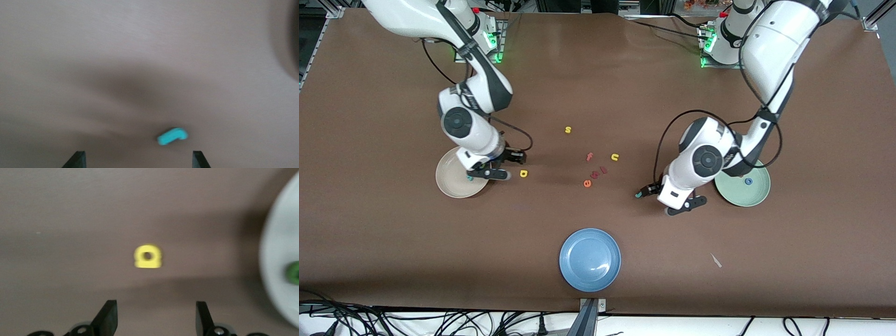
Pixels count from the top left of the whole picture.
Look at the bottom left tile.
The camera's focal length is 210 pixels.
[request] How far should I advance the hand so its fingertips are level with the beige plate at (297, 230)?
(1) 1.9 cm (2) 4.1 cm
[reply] (2)
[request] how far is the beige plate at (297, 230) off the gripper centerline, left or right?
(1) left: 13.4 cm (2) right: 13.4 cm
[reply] (2)
